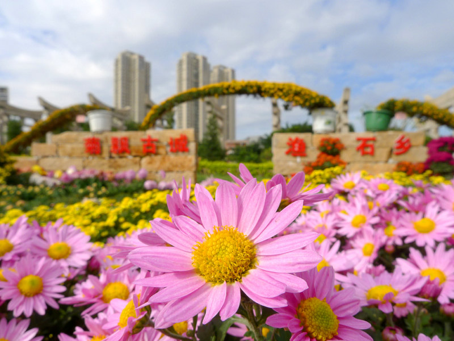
Width of the green planter pot at column 377, row 120 please.
A. 0.76 meters B. 0.20 meters C. 0.39 meters
Answer: C
How long is the stone block at column 113, row 164 from one end to the other?
A. 0.08 meters B. 0.17 meters C. 0.77 meters D. 0.36 meters
Answer: C
